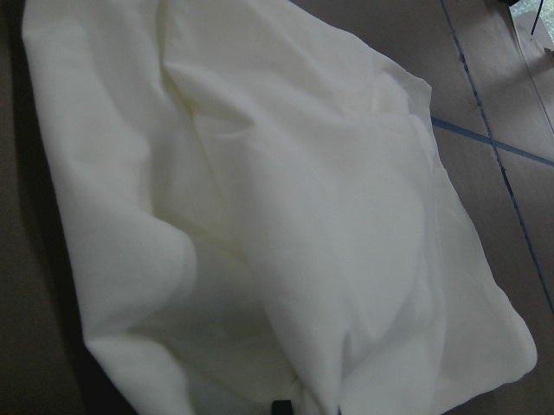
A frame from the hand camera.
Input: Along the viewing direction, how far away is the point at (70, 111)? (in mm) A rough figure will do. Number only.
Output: 161
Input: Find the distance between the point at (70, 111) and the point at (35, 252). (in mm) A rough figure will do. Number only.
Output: 58
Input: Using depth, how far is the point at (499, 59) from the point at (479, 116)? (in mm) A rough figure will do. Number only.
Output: 256
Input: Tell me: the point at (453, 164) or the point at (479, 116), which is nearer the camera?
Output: point at (453, 164)
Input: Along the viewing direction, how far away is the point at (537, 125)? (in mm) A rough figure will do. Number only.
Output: 744
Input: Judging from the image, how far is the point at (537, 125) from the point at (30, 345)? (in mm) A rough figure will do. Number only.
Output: 856
